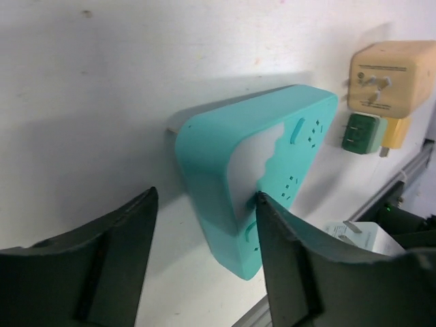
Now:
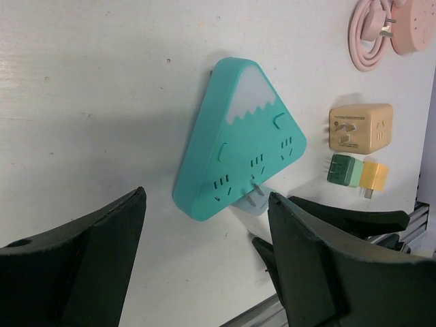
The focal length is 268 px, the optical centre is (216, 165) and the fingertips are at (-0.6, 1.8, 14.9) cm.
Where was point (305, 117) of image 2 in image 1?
[321, 72]
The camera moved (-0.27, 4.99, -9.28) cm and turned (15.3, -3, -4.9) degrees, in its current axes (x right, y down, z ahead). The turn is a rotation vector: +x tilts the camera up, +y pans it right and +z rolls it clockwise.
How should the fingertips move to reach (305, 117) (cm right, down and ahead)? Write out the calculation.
Match in image 1: (321, 72)
Lens distortion: small
Corrected for the turn = (321, 72) rotated by (-15.3, 3, 4.9) degrees = (336, 155)
Disparity in y = 155 - 117 = 38 px
Pixels from centre = 155 - 165 = -10 px
Depth = (focal length * move down - pixels from centre * move ahead) / disparity = (268 * 4.99 - (-10) * (-9.28)) / 38 = (1337.32 - 92.8) / 38 = 1244.52 / 38 = 32.8 cm
Right of the camera = (x - centre x) * depth / focal length = (305 - 216) * 32.8 / 268 = 10.9 cm
Down from the camera = (y - centre y) * depth / focal length = (117 - 165) * 32.8 / 268 = -5.9 cm
Offset = (right, down, depth) - fingertips = (10.9, -5.9, 32.8) - (-0.6, 1.8, 14.9) = (11.5, -7.7, 17.9) cm
Between the fingers? no
